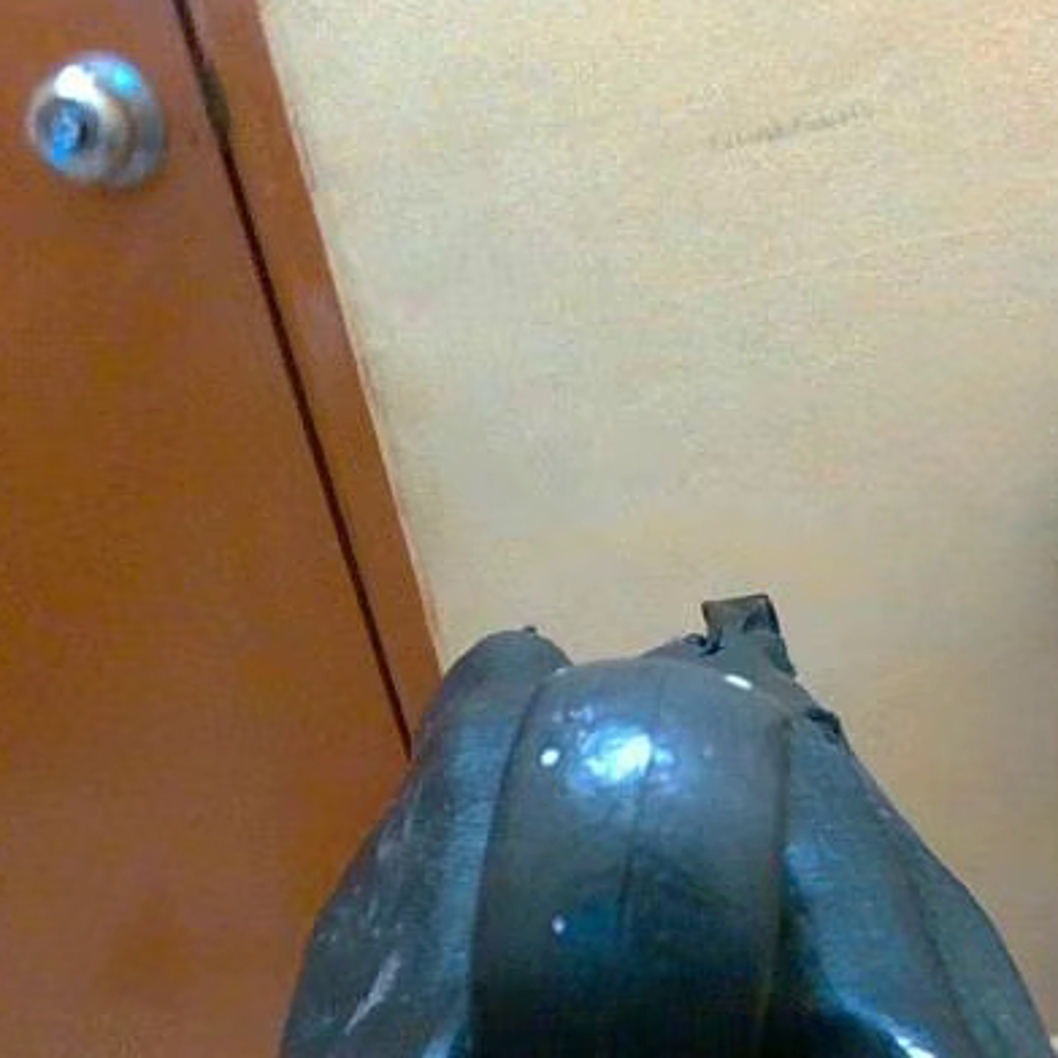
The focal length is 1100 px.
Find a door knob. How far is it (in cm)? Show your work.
Location: (93, 117)
Opposite edges: (25, 120), (163, 120)
Apparent span = 163 − 25 = 138 px
True span ≈ 6.7 cm
Depth = focal length × true span ÷ apparent span = 1100 × 6.7 ÷ 138 = 53.4 cm
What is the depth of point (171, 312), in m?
0.605
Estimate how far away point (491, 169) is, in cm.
57.5
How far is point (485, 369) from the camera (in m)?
0.626
